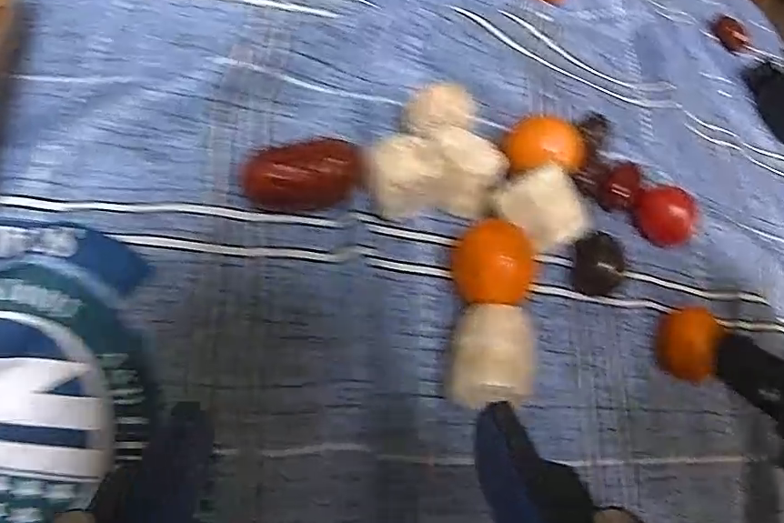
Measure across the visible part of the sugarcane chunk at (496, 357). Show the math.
True size ≈ 2.9 cm
Opposite edges: (448, 357), (536, 357)
Size in the image = 536 - 448 = 88 px
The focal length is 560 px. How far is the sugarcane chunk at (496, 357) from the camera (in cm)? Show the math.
Depth = focal length · true size / size in the image = 560 · 2.9 / 88 = 18.5 cm
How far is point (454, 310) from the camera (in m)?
0.202
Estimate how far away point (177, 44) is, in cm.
23.1
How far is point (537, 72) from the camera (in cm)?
28.3
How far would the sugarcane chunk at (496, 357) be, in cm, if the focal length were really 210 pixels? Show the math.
Depth = focal length · true size / size in the image = 210 · 2.9 / 88 = 6.9 cm
